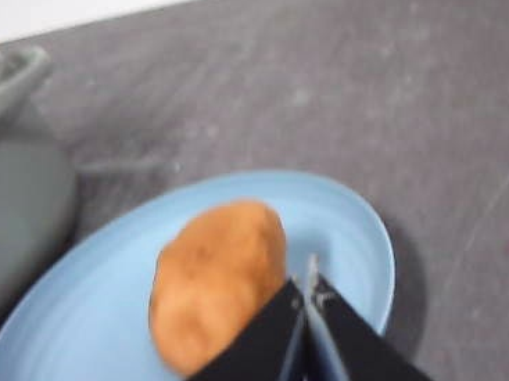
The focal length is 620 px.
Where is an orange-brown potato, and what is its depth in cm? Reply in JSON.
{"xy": [221, 269], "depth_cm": 25.8}
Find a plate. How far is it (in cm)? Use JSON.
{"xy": [72, 349], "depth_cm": 31.2}
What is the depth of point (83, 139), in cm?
55.5
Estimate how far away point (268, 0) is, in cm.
73.3
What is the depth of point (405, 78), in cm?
47.1
